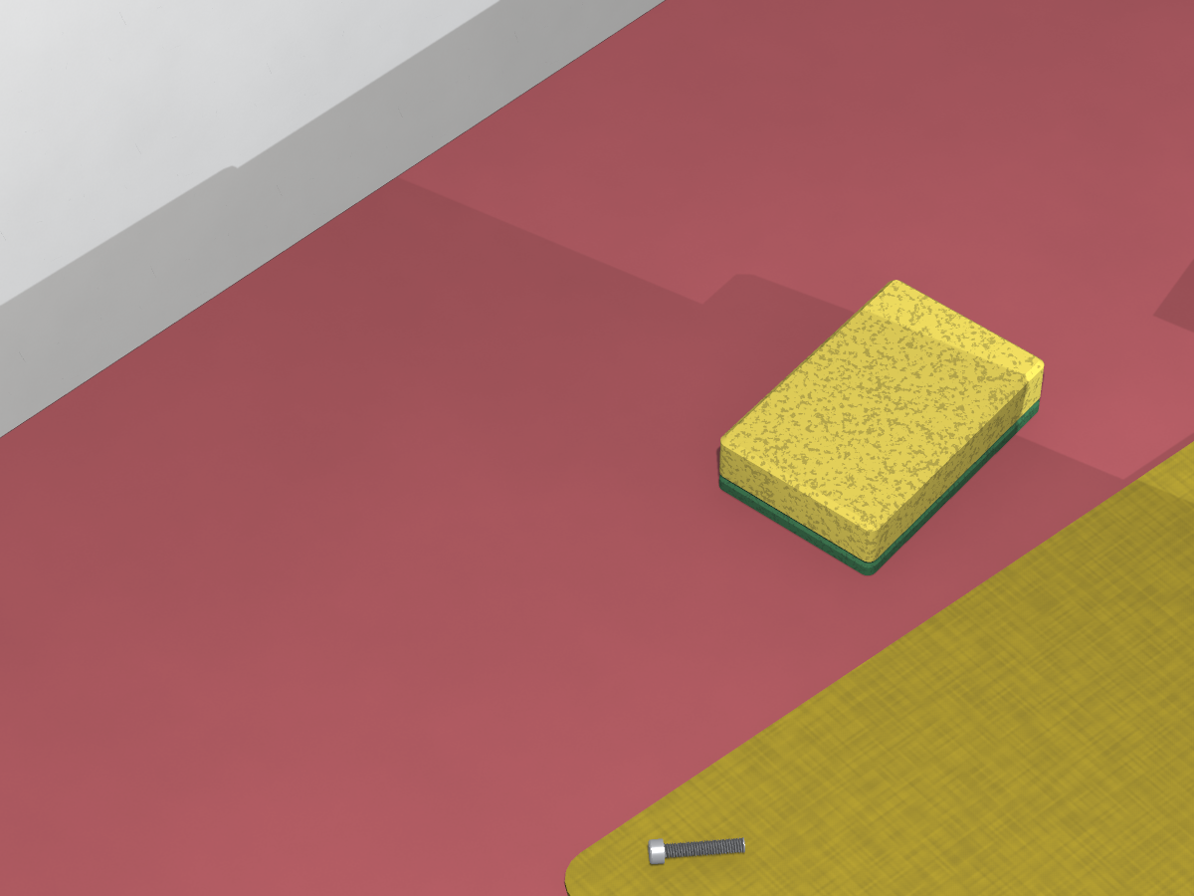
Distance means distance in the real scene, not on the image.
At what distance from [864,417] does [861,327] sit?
4.3 centimetres

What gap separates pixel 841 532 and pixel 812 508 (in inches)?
0.50

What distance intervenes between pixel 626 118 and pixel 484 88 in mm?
127

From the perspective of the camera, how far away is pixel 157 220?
4.735ft

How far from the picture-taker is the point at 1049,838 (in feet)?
3.98

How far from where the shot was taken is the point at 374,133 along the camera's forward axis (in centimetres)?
151.4

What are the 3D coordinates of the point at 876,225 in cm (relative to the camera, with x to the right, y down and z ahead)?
(10.2, -8.1, 140.3)

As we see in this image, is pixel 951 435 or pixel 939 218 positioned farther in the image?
pixel 939 218

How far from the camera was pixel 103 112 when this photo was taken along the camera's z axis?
1.39 meters

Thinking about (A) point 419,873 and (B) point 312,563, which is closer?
(A) point 419,873

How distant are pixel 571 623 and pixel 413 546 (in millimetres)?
64

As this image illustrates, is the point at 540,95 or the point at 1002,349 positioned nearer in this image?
the point at 1002,349

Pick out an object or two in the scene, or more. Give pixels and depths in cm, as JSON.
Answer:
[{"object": "bolt", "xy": [692, 848], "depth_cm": 120.4}]

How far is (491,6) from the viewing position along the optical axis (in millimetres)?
1525

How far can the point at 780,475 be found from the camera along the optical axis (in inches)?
50.67

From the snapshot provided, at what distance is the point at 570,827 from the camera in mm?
1219

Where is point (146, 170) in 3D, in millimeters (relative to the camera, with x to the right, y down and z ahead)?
(-167, -103, 1422)

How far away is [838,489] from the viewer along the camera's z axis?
128.1 centimetres
